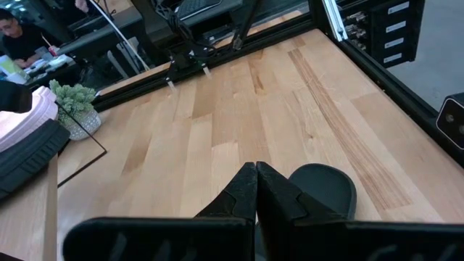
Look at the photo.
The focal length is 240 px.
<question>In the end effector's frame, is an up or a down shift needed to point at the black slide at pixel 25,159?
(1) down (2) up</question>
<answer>1</answer>
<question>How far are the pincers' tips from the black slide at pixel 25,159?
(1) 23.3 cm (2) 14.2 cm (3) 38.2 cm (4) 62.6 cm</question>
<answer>1</answer>
